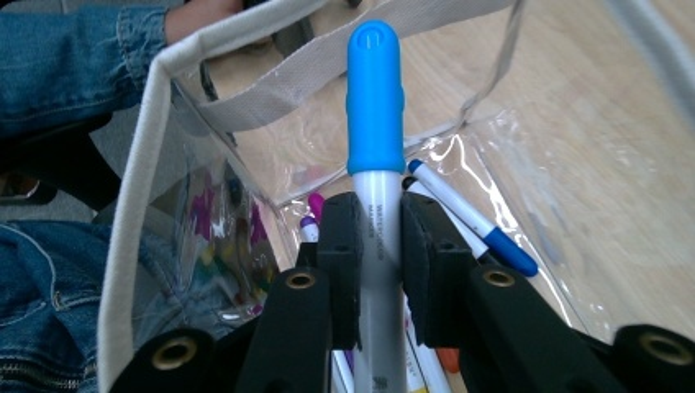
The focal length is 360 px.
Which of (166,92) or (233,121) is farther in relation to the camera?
(233,121)

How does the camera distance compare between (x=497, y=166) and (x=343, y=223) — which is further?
(x=497, y=166)

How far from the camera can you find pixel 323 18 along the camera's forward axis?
0.398m

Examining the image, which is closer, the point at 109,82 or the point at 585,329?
the point at 585,329

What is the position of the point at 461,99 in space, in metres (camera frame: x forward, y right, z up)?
(0.350, 0.113, 0.096)

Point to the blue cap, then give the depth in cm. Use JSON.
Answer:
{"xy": [376, 99], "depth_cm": 11.1}

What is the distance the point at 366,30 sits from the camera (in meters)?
0.118

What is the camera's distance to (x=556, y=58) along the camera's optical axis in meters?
0.353

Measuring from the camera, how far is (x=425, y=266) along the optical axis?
0.078m

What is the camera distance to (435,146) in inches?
13.15

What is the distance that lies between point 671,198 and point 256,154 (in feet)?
1.206

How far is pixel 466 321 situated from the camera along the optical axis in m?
0.074

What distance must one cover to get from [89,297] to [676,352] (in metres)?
0.301

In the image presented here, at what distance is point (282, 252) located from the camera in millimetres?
311

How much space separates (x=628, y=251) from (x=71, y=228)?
48.7cm

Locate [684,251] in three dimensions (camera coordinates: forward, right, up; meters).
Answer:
(0.284, 0.270, -0.044)

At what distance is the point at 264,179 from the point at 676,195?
0.358m

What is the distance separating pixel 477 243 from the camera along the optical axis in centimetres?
28.6
